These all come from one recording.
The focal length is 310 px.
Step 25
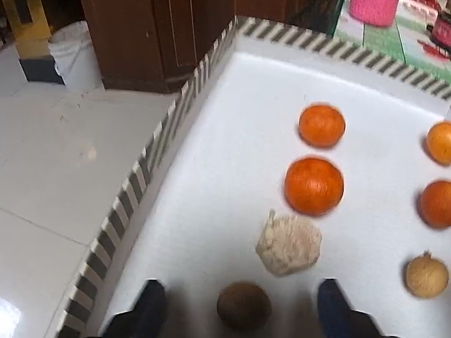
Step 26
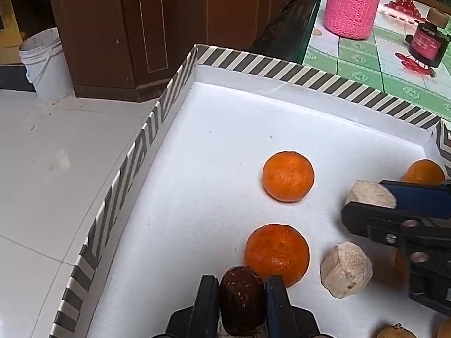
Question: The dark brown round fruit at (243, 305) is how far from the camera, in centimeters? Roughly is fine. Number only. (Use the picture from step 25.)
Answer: 12

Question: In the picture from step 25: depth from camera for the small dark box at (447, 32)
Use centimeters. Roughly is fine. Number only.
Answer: 34

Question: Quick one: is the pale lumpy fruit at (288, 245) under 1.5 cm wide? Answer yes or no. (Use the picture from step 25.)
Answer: No.

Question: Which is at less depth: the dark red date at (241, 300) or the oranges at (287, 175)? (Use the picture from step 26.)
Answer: dark red date

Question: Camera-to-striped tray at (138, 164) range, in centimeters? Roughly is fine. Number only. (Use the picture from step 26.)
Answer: 16

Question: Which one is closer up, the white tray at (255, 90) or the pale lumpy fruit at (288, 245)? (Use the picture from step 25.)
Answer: pale lumpy fruit

